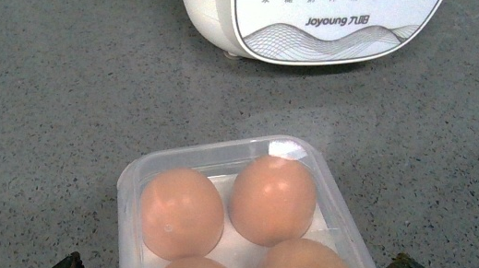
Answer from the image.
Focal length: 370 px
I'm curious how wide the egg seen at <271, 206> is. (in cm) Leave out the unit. 3.7
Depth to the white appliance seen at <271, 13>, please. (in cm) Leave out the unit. 24.6
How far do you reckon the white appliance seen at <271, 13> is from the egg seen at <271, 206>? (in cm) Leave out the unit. 15.3
